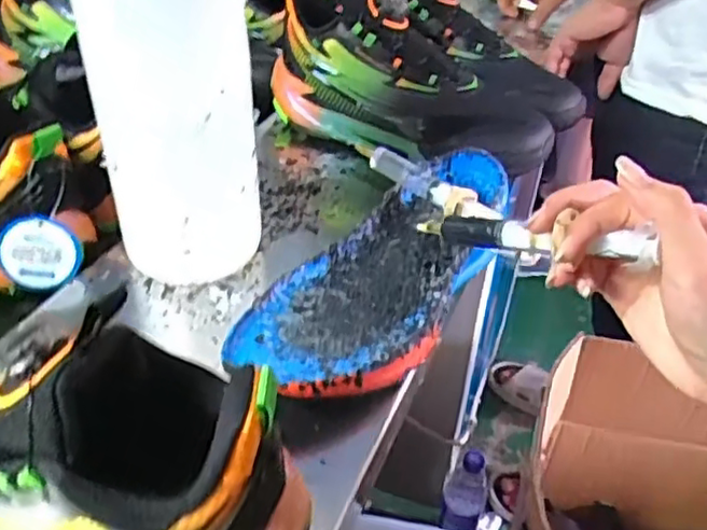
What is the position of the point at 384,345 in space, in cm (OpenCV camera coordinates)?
(1.9, 4.8, 42.3)

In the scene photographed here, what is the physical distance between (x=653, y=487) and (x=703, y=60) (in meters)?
0.62

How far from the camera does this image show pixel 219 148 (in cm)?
42.6

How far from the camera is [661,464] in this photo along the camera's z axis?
980 mm

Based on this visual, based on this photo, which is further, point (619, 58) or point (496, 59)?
point (619, 58)

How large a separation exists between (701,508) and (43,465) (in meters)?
1.02

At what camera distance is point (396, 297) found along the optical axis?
45.4 centimetres

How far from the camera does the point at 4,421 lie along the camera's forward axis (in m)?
0.26

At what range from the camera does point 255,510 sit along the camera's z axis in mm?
286

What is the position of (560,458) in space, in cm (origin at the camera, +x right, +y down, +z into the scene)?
(28.8, 26.8, 97.0)

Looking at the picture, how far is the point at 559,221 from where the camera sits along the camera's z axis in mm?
338

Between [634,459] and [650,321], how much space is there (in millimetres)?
701

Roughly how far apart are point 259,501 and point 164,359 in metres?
0.07

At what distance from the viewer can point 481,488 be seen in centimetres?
108.8

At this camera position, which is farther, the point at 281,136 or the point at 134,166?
the point at 281,136

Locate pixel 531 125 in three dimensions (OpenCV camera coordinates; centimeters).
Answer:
(15.4, -12.0, 60.2)

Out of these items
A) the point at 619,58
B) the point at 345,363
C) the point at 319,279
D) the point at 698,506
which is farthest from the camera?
the point at 698,506

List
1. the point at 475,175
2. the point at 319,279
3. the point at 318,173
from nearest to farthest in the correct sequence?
the point at 319,279 < the point at 475,175 < the point at 318,173

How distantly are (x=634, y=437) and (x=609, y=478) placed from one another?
80 mm

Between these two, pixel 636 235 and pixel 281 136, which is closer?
pixel 636 235

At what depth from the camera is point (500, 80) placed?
2.050ft

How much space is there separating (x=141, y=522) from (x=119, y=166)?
24.1 cm

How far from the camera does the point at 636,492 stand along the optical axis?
1.01 metres
